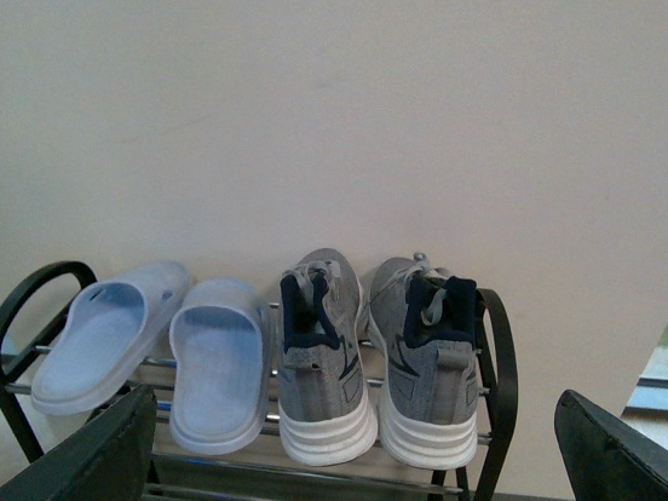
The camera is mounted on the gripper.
The grey shoe at x=422, y=305 sideways from the fingers: how far? No need to be exact. Tell me briefly. Close to 0.08 metres to the right.
With 0.2 metres more along my pointing direction, would I still be short of the grey shoe at x=422, y=305? Yes
